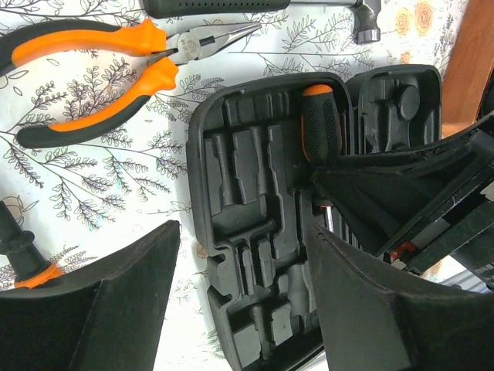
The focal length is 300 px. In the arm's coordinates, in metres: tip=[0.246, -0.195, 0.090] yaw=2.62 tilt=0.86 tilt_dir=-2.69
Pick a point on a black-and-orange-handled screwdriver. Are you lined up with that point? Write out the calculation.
Black-and-orange-handled screwdriver: at (321, 129)
Where the gripper would land if lowered straight down: (195, 203)
Error right in the picture ~ 0.102 m
Error up in the picture ~ 0.047 m
Picture right, in the arm's axes = (cos(yaw), sin(yaw)) = (cos(2.62), sin(2.62)) = (-0.867, 0.498)
Picture up, in the arm's axes = (-sin(yaw), cos(yaw)) = (-0.498, -0.867)
Move = error right * picture right + error up * picture up = 0.102 * (-0.867, 0.498) + 0.047 * (-0.498, -0.867) = (-0.112, 0.010) m
Goal = tip + move = (0.246, -0.195) + (-0.112, 0.010) = (0.134, -0.185) m
Length of the move = sqrt((-0.112)**2 + 0.010**2) = 0.112 m
Lined up (within 0.02 m)? 0.112 >= 0.02, so no
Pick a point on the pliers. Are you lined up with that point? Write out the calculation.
Pliers: at (33, 42)
Where the gripper would land if lowered straight down: (195, 203)
Error right in the picture ~ -0.077 m
Error up in the picture ~ 0.087 m
Picture right, in the arm's axes = (cos(yaw), sin(yaw)) = (cos(2.62), sin(2.62)) = (-0.867, 0.498)
Picture up, in the arm's axes = (-sin(yaw), cos(yaw)) = (-0.498, -0.867)
Move = error right * picture right + error up * picture up = -0.077 * (-0.867, 0.498) + 0.087 * (-0.498, -0.867) = (0.023, -0.114) m
Goal = tip + move = (0.246, -0.195) + (0.023, -0.114) = (0.269, -0.309) m
Length of the move = sqrt(0.023**2 + (-0.114)**2) = 0.116 m
Lined up (within 0.02 m)? 0.116 >= 0.02, so no
